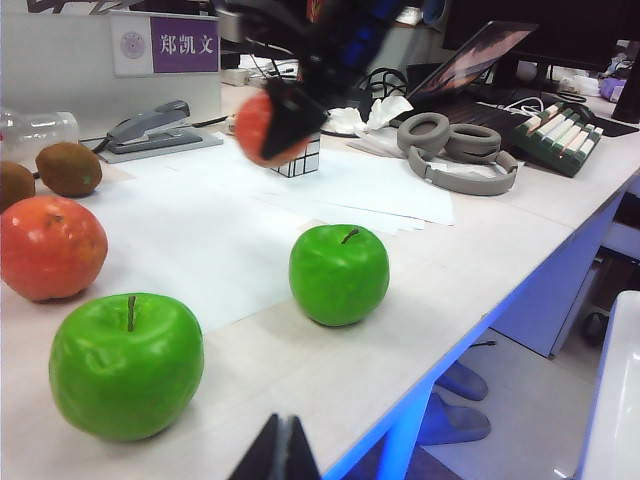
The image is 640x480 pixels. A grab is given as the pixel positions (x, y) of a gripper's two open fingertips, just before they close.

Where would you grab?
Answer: [[36, 386], [214, 346]]

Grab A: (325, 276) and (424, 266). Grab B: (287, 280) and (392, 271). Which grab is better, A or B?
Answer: B

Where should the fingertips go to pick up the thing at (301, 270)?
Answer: [[282, 262], [396, 279]]

